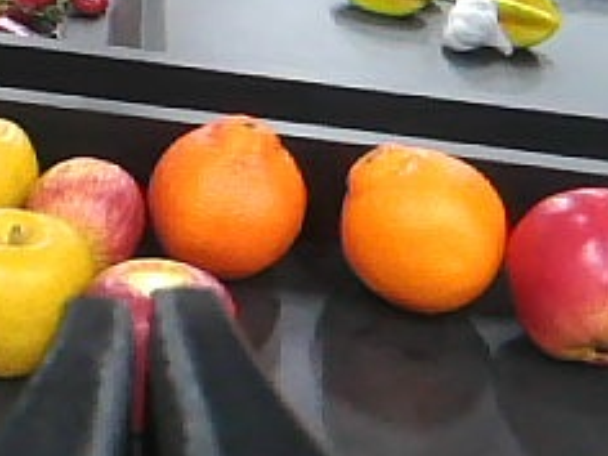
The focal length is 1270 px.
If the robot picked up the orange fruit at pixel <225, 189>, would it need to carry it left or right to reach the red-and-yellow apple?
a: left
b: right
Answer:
a
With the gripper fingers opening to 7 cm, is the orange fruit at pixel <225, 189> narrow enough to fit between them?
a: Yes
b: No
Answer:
b
